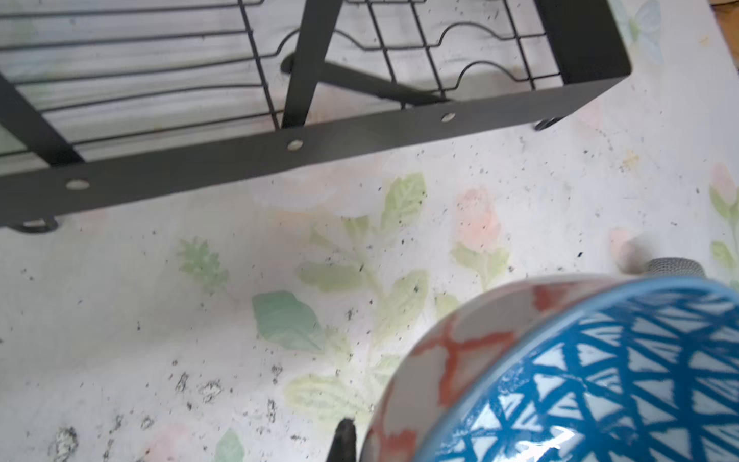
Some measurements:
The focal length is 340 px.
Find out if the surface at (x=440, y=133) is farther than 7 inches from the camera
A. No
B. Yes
B
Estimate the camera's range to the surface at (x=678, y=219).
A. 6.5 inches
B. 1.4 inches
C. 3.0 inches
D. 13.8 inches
D
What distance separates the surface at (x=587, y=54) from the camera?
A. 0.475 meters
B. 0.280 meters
B
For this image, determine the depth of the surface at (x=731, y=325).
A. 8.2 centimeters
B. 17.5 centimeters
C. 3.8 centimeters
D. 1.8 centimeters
A
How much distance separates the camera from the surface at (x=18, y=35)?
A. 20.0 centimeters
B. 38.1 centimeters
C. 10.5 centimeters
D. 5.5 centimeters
A
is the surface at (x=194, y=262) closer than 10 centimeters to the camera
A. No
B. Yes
A
